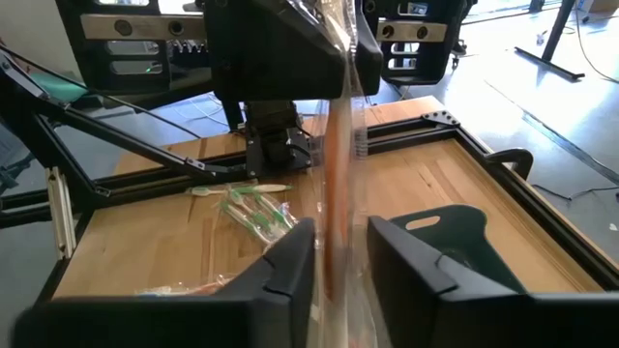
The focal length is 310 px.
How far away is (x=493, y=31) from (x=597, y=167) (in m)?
2.20

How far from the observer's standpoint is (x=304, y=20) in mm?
95

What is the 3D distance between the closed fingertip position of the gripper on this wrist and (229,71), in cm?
7.7

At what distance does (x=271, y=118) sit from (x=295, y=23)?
17.98 inches

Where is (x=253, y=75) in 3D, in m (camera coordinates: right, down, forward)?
(-0.024, -0.037, 0.119)

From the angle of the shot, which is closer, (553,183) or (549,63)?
(553,183)

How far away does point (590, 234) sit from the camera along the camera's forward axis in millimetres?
1382

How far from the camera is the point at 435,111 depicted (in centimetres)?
70.3

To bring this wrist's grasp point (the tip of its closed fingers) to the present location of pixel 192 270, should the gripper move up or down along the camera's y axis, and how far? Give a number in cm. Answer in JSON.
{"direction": "down", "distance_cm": 12.4}

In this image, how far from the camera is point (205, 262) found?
466mm

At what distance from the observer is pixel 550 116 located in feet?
6.89

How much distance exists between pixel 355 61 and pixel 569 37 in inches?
157.37

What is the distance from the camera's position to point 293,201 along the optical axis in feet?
1.80

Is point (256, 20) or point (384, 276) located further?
point (256, 20)

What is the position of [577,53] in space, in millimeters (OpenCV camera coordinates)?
(2295, -1052, 2704)

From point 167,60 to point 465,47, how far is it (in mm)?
3413

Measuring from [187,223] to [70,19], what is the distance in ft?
1.48

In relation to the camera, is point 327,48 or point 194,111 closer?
point 327,48

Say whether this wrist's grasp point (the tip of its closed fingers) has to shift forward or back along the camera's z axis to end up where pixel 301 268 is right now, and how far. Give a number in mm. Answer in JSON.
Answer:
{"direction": "back", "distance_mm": 40}

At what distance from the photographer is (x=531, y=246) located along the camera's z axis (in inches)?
17.03

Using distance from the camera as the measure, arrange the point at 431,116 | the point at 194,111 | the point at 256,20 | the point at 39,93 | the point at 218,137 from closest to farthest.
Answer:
the point at 256,20 < the point at 39,93 < the point at 431,116 < the point at 218,137 < the point at 194,111

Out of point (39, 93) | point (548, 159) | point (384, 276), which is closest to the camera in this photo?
point (384, 276)

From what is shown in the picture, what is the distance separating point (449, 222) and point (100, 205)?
0.60 meters

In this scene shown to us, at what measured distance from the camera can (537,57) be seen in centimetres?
272.0

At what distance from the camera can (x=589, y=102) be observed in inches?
85.24

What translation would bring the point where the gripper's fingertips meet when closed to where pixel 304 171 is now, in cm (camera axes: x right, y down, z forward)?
(-3.3, -2.3, 49.7)

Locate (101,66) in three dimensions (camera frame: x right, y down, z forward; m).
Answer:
(-0.094, -0.047, 0.135)
